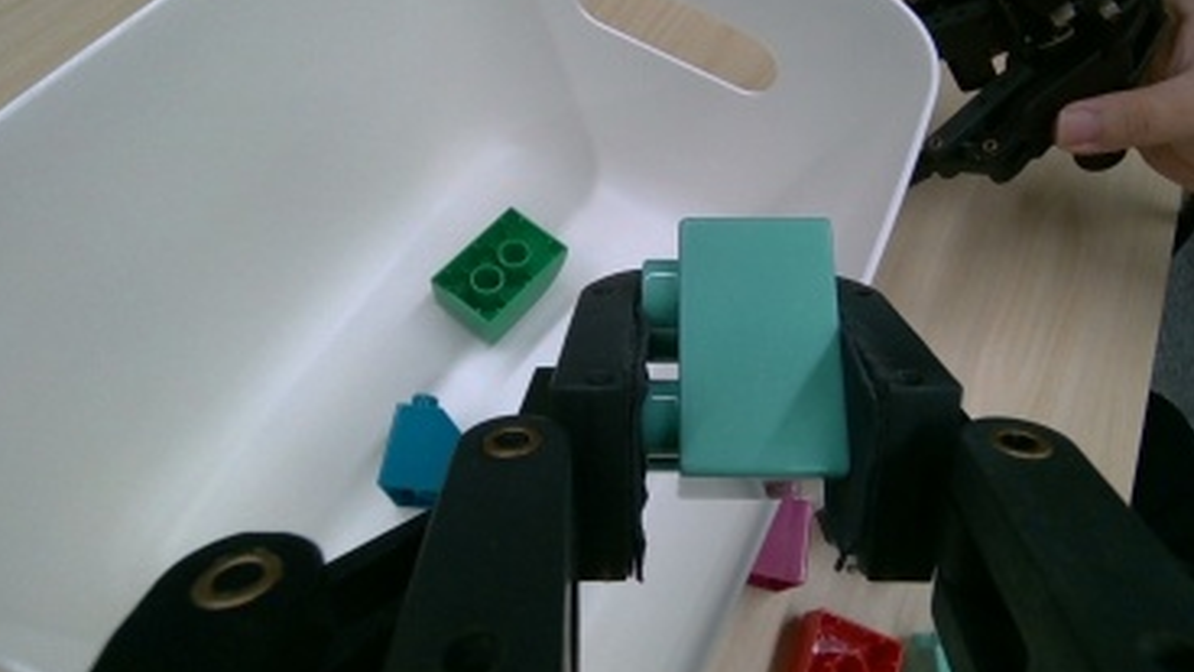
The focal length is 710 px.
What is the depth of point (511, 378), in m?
0.289
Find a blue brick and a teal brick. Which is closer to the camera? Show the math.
Blue brick: at (416, 449), depth ≈ 23.8 cm
Teal brick: at (757, 345), depth ≈ 9.4 cm
Comparison: 9.4 < 23.8
Closer: teal brick
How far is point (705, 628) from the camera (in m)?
0.129
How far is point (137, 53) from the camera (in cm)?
17.3
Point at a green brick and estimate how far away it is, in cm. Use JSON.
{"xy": [501, 271], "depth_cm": 28.5}
